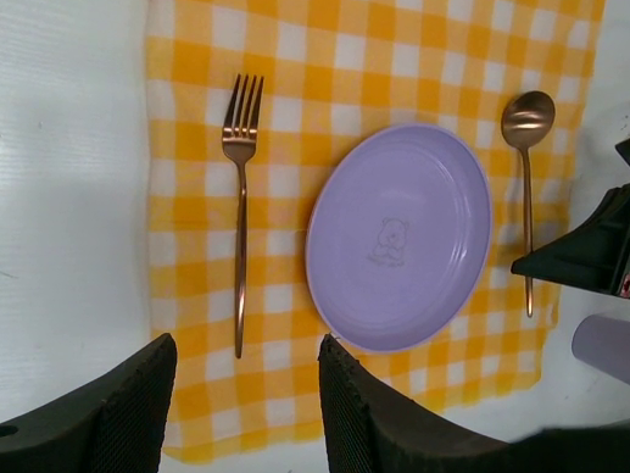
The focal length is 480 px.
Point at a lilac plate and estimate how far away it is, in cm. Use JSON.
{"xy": [400, 226], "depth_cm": 42.9}
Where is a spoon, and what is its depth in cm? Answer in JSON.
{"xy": [529, 113], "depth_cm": 44.1}
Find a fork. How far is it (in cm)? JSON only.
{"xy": [240, 128], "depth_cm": 34.7}
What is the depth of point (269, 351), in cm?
40.2
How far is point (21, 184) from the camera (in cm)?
30.3
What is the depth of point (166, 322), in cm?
35.3
